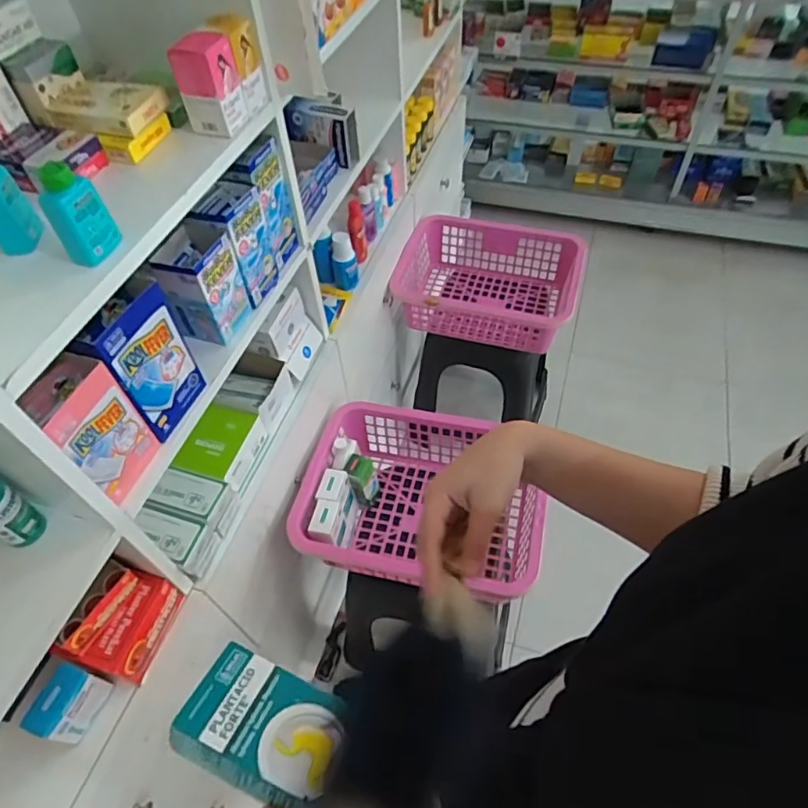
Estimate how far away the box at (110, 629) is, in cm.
69.3
